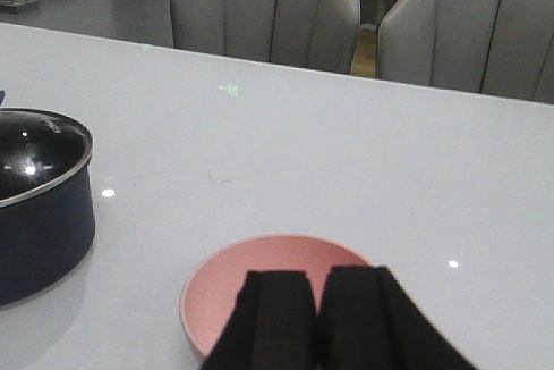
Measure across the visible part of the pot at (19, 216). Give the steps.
True size ~ 15.9 cm
Edge pixels: (20, 109), (20, 299)
Size in the image = 299 - 109 = 190 px
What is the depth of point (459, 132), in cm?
74.6
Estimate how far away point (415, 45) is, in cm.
118.9
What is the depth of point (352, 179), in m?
0.62
